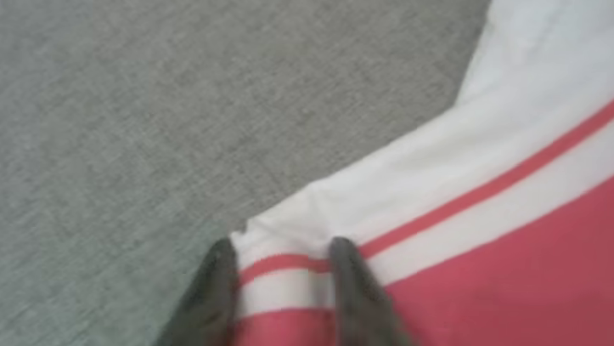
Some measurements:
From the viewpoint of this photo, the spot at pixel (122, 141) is 111 mm away.
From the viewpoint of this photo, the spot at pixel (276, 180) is 109 mm away.
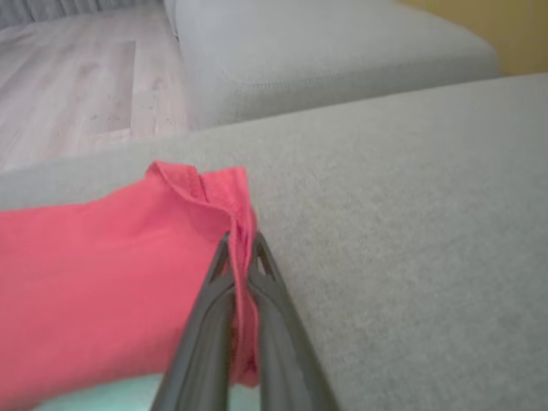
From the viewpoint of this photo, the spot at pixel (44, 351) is 104 mm away.
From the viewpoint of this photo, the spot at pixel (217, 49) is 542 mm away.
